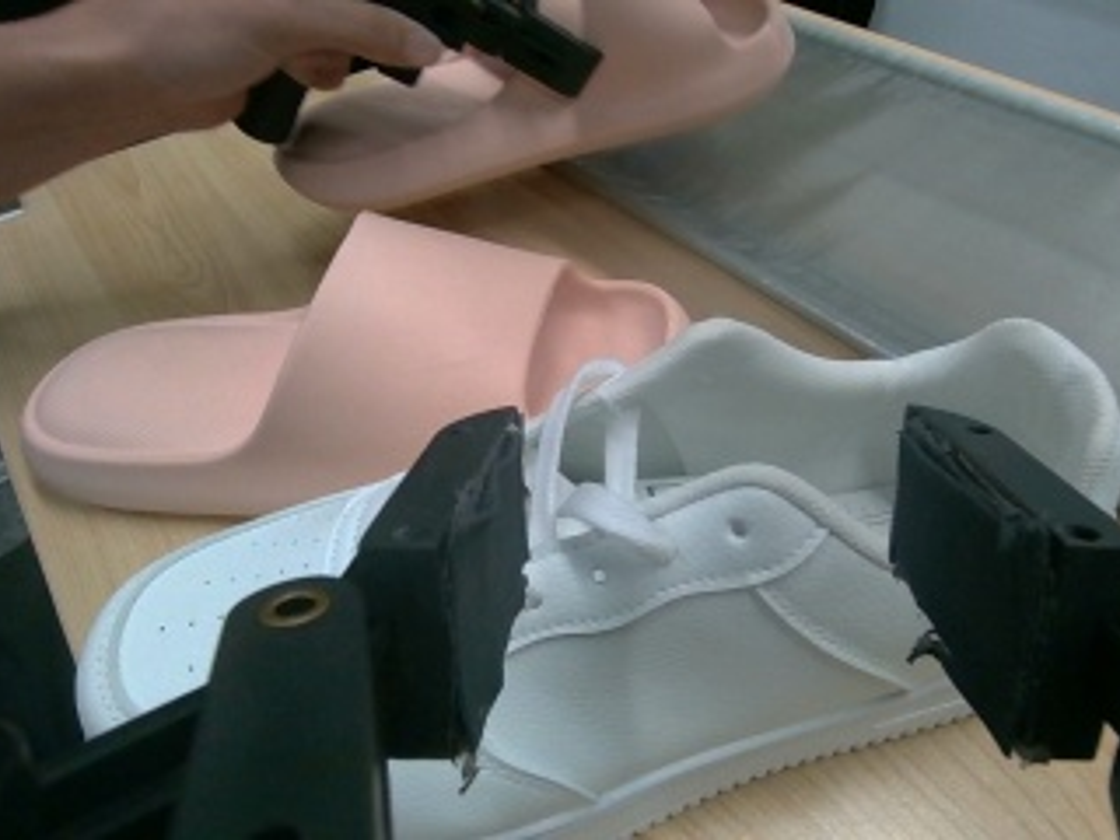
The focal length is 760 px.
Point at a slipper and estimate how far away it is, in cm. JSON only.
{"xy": [229, 414], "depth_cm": 27.8}
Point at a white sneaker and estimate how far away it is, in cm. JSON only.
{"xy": [722, 624], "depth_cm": 16.2}
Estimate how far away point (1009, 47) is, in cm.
163.2
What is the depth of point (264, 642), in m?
0.063
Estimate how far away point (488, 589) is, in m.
0.083
